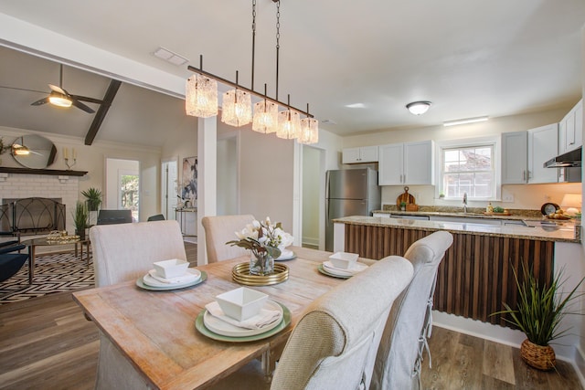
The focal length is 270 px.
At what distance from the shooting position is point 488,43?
214 centimetres

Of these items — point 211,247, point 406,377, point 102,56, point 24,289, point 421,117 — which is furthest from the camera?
point 421,117

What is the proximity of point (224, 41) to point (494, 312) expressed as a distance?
122 inches

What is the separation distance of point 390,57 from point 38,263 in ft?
18.9

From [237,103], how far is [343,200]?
3.52 metres

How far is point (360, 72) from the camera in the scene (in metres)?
2.71

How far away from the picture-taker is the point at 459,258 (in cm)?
234

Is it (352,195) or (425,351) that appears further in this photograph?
(352,195)

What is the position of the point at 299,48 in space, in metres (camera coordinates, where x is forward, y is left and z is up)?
(2.29, -0.06, 1.24)

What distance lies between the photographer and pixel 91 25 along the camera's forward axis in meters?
1.96

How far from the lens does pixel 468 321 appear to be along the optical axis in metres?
2.31

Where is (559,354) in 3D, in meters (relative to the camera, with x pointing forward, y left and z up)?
(1.95, -1.92, -1.15)

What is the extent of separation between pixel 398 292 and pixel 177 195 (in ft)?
23.0

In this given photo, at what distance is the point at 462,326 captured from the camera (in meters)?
2.34

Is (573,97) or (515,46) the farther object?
(573,97)

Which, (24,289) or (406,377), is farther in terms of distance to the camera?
(24,289)

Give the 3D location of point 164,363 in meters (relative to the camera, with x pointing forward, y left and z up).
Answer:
(0.72, 0.34, -0.45)

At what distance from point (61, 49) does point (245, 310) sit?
254cm

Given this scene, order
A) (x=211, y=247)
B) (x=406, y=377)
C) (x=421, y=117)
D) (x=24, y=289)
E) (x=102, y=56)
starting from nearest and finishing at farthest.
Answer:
1. (x=406, y=377)
2. (x=211, y=247)
3. (x=102, y=56)
4. (x=24, y=289)
5. (x=421, y=117)

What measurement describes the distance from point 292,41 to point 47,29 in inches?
72.4

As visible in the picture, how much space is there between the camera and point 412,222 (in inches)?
111

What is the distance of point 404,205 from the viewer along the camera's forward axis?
4832mm

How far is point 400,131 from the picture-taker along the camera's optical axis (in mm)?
5027
